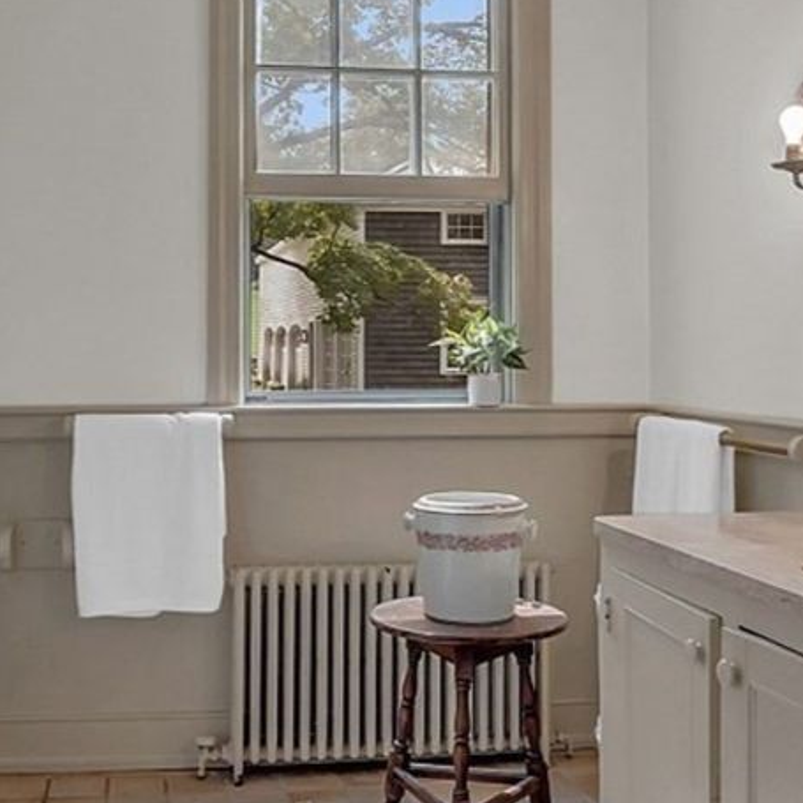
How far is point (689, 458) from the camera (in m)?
3.451
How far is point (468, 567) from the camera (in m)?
3.062
